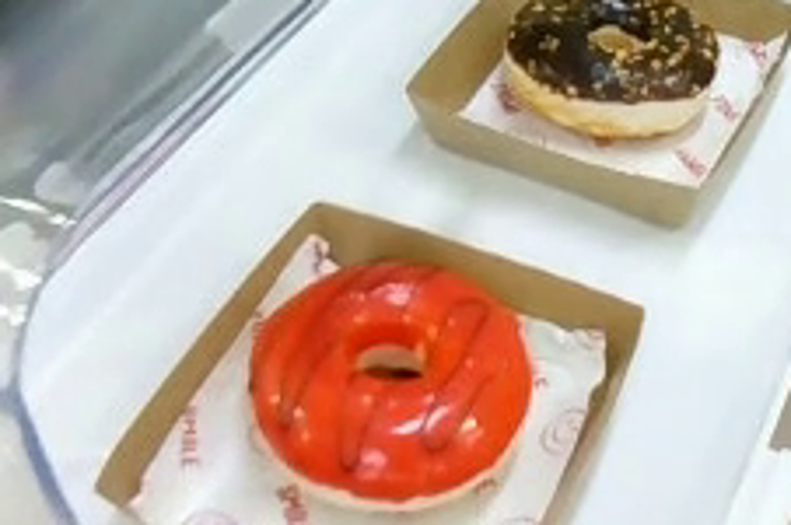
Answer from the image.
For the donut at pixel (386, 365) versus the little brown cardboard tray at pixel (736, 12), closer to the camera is the donut.
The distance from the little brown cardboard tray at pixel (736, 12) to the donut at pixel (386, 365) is 27.0 cm.
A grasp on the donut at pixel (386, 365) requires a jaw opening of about 9.1 cm.
